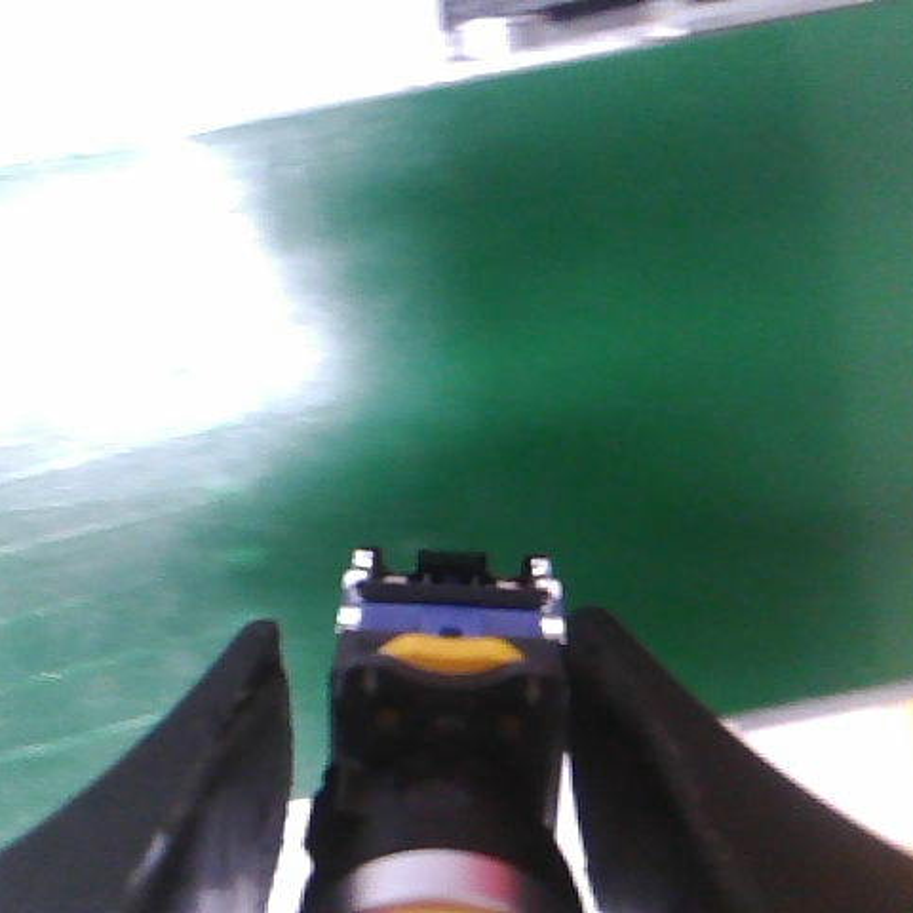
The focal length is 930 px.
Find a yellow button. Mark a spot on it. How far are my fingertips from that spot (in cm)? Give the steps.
Where the fingertips would meet: at (441, 691), depth ≈ 11.7 cm
Yellow button: at (427, 651), depth ≈ 10.6 cm
Ahead = object depth - fingertip depth = 10.6 - 11.7 = -1.1 cm
Right of the fingertips ≈ -0.2 cm
Down from the fingertips ≈ -0.7 cm
Total distance = sqrt(ahead^2 + right^2 + down^2) = sqrt((-1.1)^2 + (-0.2)^2 + (-0.7)^2) = 1.3 cm
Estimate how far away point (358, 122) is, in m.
0.181
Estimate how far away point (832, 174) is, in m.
0.189
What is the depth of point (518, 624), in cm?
11.2
